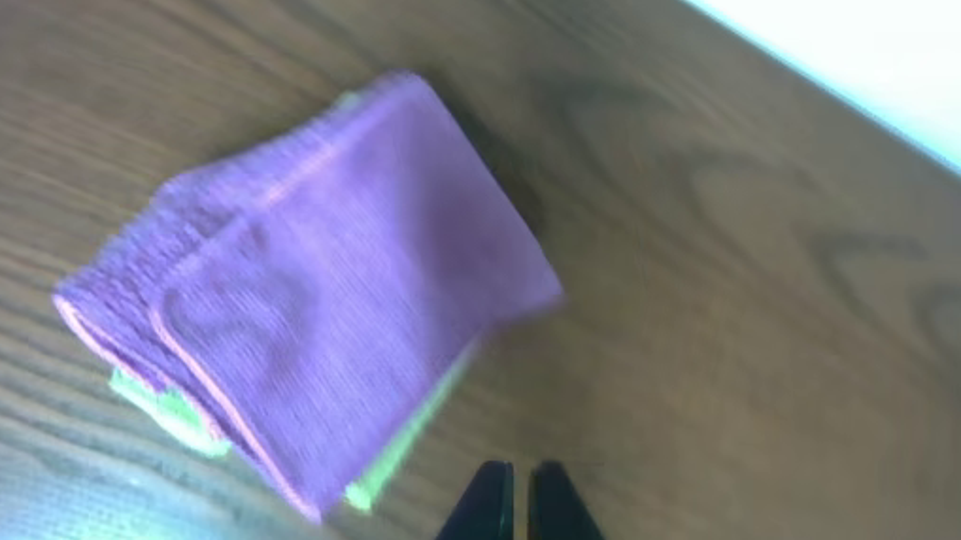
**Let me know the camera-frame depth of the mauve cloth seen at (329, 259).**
Maybe 23.9 centimeters.

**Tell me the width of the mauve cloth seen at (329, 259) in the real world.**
14.7 centimeters wide.

